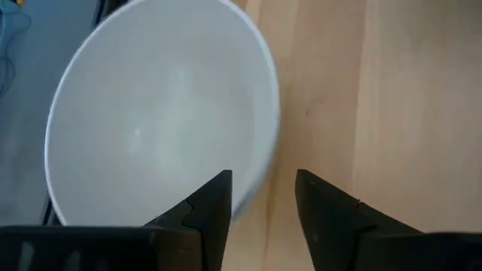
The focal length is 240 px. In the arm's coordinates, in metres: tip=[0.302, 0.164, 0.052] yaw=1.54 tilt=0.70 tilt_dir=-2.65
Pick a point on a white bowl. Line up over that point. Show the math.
White bowl: at (162, 113)
Spot straight below the gripper: (296, 187)
Offset right in the picture ~ -0.086 m
Offset up in the picture ~ 0.052 m
Picture right, in the arm's axes = (cos(yaw), sin(yaw)) = (cos(1.54), sin(1.54)) = (0.031, 1.000)
Picture up, in the arm's axes = (-sin(yaw), cos(yaw)) = (-1.000, 0.031)
Move = offset right * picture right + offset up * picture up = -0.086 * (0.031, 1.000) + 0.052 * (-1.000, 0.031) = (-0.055, -0.084) m
New position = tip + move = (0.302, 0.164) + (-0.055, -0.084) = (0.247, 0.080) m
Distance to move = sqrt((-0.055)**2 + (-0.084)**2) = 0.100 m
Lined up before moving (within 0.02 m)? 0.100 >= 0.02, so no
